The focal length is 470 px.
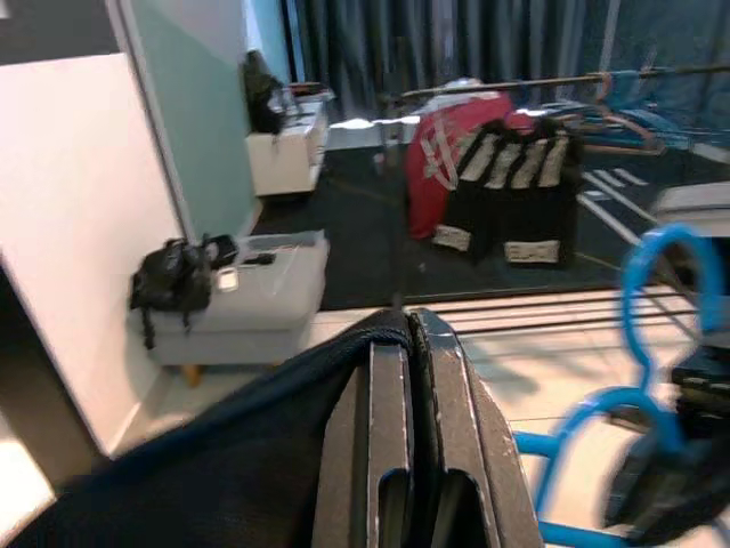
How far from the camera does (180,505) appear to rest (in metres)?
0.092

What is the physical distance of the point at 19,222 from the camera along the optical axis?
0.881 m

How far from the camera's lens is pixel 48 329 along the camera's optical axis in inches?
36.40

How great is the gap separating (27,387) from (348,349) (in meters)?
1.103

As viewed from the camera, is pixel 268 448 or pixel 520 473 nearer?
pixel 520 473

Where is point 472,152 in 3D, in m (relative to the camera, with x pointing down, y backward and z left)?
(-0.310, -1.193, -0.268)

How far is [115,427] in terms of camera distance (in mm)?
1069

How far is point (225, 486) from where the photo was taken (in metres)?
0.091

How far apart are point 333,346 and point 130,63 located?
1458 mm

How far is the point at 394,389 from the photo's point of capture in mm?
77

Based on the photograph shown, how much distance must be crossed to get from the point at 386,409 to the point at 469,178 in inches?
46.76

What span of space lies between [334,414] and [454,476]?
0.071ft

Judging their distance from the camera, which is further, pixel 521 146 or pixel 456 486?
pixel 521 146

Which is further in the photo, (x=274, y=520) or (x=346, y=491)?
(x=274, y=520)

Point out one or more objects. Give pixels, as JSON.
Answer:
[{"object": "clothes rail", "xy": [548, 82]}]

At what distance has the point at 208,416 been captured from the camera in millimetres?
101

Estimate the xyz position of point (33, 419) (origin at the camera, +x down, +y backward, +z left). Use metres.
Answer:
(0.304, -0.963, 0.696)

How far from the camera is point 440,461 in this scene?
0.216 ft
